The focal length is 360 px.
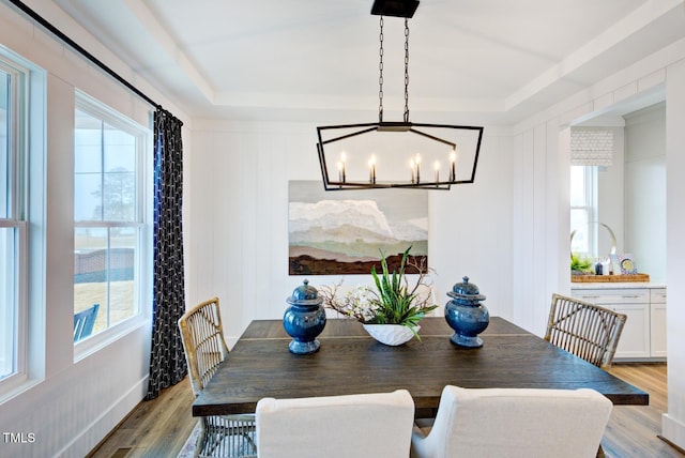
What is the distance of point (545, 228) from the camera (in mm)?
3576

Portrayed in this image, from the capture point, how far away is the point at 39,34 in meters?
1.74

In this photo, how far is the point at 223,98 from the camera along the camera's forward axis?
3.40m

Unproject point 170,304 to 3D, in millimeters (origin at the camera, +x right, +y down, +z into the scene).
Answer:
(-1429, 628, 2996)

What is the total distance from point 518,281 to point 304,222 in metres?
2.48

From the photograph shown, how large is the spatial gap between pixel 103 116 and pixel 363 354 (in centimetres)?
228

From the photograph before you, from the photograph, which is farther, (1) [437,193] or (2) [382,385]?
(1) [437,193]

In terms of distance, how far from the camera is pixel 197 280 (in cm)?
389

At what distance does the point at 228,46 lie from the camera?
2.52 m

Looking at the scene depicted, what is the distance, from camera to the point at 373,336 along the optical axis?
6.63 ft

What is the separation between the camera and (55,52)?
72.6 inches

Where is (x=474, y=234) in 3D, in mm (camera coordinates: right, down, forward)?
(1515, 67, 4129)

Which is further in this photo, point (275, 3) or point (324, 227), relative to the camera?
point (324, 227)

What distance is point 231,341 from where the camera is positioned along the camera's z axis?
3922 millimetres

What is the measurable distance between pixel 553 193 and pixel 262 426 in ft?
11.2

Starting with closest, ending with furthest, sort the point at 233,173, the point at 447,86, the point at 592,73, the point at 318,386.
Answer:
the point at 318,386 → the point at 592,73 → the point at 447,86 → the point at 233,173

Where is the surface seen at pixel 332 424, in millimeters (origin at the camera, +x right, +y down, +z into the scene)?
(-30, 581, 1071)

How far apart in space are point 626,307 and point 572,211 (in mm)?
1328

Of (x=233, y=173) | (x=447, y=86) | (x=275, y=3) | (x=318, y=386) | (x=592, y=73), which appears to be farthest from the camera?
(x=233, y=173)

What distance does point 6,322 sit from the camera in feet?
5.57

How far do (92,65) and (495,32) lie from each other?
8.23ft

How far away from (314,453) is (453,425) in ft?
1.44

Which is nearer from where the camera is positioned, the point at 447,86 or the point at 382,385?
the point at 382,385
